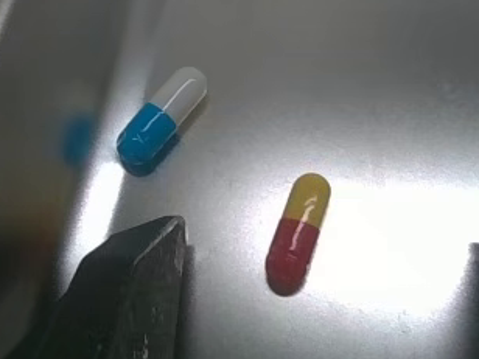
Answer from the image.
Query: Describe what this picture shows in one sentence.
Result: Two two-coloured capsules, one blue and white and the other red and yellow, lie apart on a shiny grey surface, with a dark gripper finger at the lower left.
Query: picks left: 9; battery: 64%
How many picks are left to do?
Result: There are 9 picks left.
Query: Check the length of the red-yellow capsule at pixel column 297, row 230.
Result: about 2.3 cm
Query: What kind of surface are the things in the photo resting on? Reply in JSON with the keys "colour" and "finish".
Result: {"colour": "grey", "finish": "shiny, metallic-looking"}
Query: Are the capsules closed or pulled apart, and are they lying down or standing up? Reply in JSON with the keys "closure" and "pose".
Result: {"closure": "closed", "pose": "lying down"}
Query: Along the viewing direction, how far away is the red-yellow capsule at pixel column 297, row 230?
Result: about 10.8 cm
